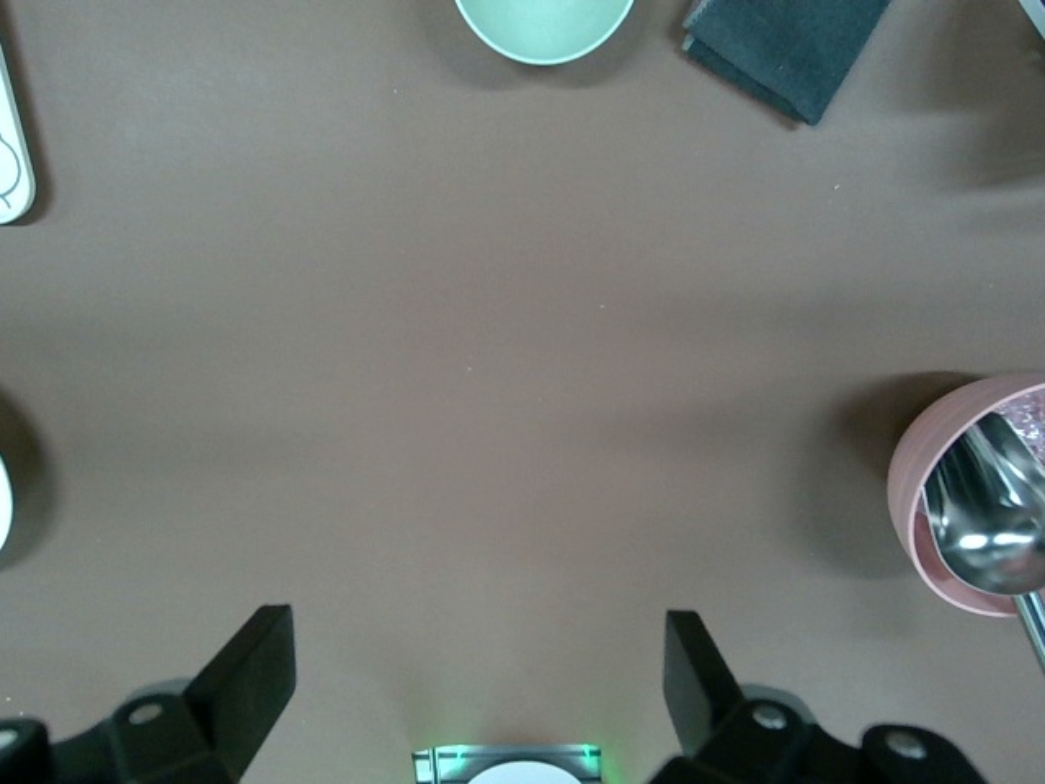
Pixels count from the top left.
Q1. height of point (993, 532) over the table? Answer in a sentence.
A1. Measured up from the table, point (993, 532) is at 7.0 centimetres.

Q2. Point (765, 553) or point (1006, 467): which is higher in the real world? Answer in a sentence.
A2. The one that's higher is point (1006, 467).

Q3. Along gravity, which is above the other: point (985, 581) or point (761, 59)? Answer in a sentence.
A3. Of point (985, 581) and point (761, 59), point (985, 581) is higher.

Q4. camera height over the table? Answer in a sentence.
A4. The camera is 49.8 centimetres above the table.

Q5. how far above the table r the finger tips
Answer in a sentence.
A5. The tool tip's height over the table is 36.3 centimetres.

